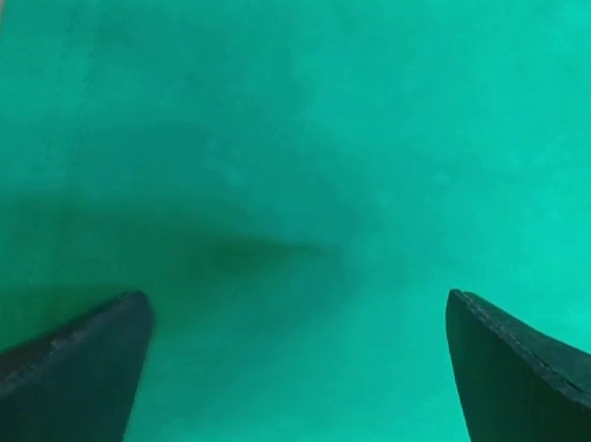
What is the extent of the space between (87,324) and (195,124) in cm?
5.7

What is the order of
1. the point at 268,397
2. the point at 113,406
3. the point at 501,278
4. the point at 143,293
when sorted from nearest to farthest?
1. the point at 113,406
2. the point at 143,293
3. the point at 268,397
4. the point at 501,278

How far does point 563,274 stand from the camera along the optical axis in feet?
0.689

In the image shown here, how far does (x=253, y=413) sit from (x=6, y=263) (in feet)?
0.283

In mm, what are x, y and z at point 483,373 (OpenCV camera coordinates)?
(41, 33, 115)

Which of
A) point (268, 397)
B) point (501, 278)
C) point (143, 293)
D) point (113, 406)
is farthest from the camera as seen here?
point (501, 278)

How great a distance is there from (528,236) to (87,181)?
0.492ft

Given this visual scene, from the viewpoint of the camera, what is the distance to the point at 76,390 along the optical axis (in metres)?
0.106

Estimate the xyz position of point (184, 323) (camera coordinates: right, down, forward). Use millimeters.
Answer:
(-32, 30, 158)

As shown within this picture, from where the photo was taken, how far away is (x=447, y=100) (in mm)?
169

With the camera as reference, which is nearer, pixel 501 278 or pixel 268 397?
pixel 268 397

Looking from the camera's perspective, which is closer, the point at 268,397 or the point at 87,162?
the point at 87,162

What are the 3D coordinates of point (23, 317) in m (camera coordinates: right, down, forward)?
(-0.070, 0.025, 0.142)

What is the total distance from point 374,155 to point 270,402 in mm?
85

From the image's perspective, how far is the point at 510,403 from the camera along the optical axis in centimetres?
10.0

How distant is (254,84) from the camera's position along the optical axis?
147 mm

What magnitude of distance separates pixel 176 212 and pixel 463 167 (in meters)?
0.094

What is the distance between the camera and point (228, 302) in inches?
6.36

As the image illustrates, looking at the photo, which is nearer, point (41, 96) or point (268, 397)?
point (41, 96)

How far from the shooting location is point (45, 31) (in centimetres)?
12.7

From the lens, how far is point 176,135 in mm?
143

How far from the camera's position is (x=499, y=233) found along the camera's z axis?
192 mm

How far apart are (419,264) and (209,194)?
76 mm
